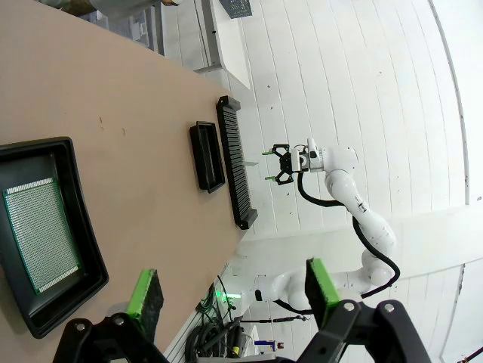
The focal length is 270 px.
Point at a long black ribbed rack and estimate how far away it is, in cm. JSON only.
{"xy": [245, 215], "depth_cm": 102.2}
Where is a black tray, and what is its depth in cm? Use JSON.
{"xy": [29, 162], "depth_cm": 24.0}
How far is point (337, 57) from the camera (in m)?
1.82
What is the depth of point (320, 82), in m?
1.90
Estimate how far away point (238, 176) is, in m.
1.01
